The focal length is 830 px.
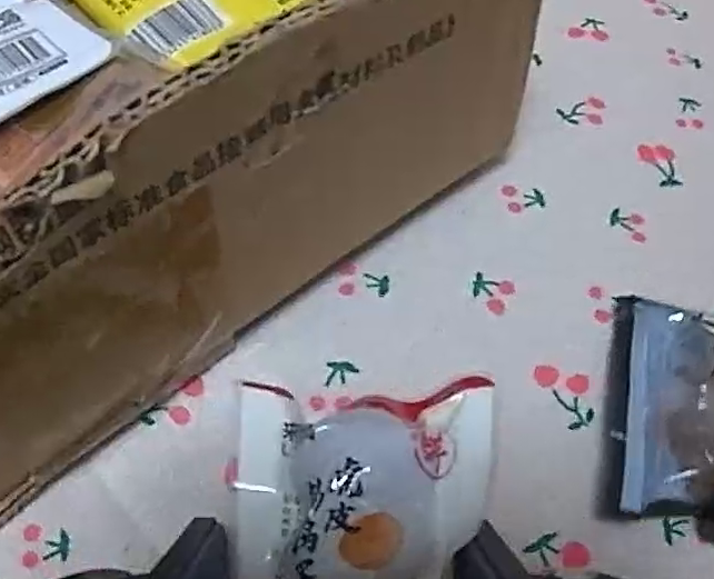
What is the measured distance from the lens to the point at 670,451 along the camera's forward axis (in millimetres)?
166

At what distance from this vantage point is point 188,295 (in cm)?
15.7

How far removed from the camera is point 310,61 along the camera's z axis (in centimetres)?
13.7

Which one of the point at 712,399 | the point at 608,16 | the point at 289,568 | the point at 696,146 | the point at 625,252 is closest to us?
the point at 289,568

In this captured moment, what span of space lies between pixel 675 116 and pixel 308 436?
0.162 m

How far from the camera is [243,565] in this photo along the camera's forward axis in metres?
0.142

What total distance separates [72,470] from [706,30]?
25.3 cm

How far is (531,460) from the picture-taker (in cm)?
17.4

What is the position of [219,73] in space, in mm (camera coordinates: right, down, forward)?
(-21, -33, 123)

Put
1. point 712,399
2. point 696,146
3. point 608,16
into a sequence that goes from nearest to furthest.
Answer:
1. point 712,399
2. point 696,146
3. point 608,16

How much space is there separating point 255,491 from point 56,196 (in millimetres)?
66

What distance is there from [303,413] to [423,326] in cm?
4.2

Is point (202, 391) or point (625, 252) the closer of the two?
point (202, 391)

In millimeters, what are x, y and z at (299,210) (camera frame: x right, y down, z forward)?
(-11, -16, 166)

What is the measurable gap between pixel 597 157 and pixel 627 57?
54mm

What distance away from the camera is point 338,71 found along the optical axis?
144 mm

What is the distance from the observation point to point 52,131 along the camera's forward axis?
0.568 feet

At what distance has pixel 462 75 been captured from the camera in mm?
176

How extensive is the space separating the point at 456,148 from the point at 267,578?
4.32 inches

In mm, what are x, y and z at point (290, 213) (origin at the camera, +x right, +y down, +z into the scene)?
(-13, -15, 164)

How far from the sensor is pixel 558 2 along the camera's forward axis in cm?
27.3

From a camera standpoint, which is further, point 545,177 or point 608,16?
point 608,16

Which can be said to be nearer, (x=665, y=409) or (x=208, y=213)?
(x=208, y=213)
